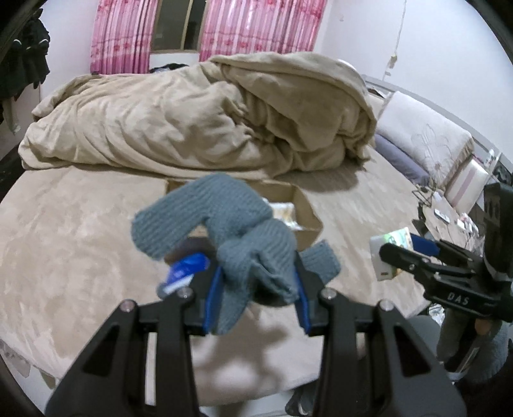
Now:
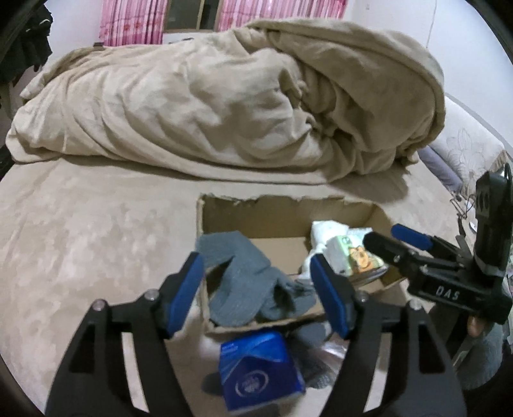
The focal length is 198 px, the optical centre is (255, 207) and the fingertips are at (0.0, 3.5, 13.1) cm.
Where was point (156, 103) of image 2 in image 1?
[143, 127]
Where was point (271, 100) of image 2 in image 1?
[216, 121]
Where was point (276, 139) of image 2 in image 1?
[222, 147]
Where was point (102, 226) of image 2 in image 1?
[107, 207]
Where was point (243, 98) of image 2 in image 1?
[197, 122]
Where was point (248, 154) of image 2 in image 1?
[204, 159]
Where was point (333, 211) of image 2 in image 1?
[255, 190]
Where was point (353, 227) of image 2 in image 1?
[274, 201]
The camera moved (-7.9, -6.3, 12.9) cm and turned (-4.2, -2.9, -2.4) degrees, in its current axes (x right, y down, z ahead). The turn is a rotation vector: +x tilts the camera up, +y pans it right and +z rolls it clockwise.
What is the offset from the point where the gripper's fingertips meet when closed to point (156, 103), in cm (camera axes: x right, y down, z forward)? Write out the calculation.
In image 1: (143, 127)
Lens distortion: too large to triangulate
Depth by eye ≈ 24.3 cm
Right of the camera ≈ -15.0 cm
Down from the camera ≈ -15.9 cm
Offset = (right, down, depth) - fingertips = (-15.0, -15.9, 24.3) - (0.0, 3.5, 13.1) = (-15.0, -19.4, 11.2) cm
Would closing now pinch that exact spot? no
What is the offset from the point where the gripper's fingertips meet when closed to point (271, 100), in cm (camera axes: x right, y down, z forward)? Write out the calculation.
In image 1: (216, 121)
Lens distortion: too large to triangulate
Depth by eye ≈ 25.8 cm
Right of the camera ≈ 2.3 cm
Down from the camera ≈ -15.7 cm
Offset = (right, down, depth) - fingertips = (2.3, -15.7, 25.8) - (0.0, 3.5, 13.1) = (2.3, -19.2, 12.7) cm
Would closing now pinch that exact spot? no
